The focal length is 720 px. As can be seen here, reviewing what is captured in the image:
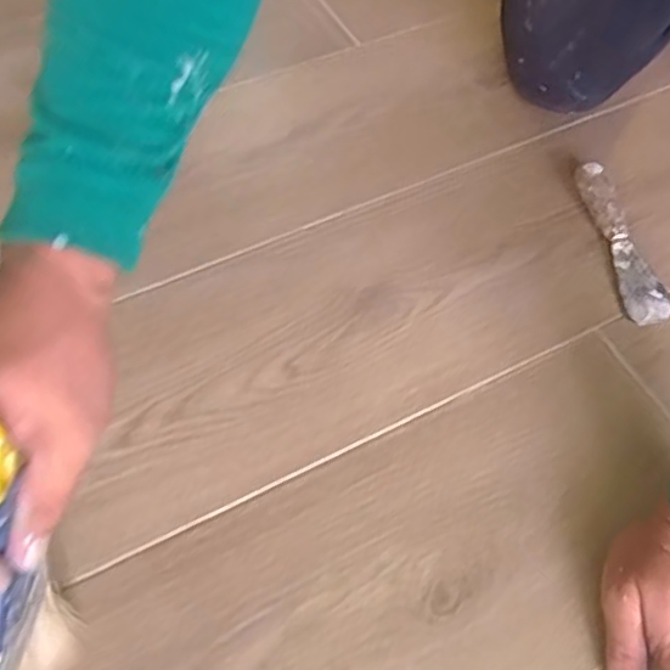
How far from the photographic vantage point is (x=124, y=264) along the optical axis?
357 mm

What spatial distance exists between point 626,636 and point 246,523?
249 millimetres

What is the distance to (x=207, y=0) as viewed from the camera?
34.6 centimetres

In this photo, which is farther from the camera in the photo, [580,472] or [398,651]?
[580,472]

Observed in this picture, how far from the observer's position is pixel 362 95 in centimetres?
73.2

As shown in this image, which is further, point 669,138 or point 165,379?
point 669,138

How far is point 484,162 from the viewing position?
2.216ft

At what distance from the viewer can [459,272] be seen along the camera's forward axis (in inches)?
23.60

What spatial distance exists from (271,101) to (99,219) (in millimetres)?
420

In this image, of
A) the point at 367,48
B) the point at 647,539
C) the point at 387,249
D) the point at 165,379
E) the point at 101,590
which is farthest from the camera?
the point at 367,48

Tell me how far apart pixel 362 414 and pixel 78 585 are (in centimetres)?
22.0

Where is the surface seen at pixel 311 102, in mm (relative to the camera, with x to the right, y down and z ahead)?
(-22, -230, 720)

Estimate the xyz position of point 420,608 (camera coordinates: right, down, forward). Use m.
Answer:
(0.055, 0.174, 0.451)

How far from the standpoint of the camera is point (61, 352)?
31.8cm

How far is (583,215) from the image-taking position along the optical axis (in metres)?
0.625

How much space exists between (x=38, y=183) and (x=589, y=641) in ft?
1.320

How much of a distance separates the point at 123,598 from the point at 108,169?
279 mm

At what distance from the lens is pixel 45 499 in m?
0.327

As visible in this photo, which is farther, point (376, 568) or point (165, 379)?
point (165, 379)

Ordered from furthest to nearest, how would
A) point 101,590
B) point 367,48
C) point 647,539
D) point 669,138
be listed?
point 367,48 → point 669,138 → point 101,590 → point 647,539

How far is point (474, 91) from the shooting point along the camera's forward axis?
72.6 cm

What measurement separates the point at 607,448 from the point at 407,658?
0.205 metres

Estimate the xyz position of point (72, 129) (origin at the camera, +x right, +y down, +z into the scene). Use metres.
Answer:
(-0.115, -0.091, 0.328)
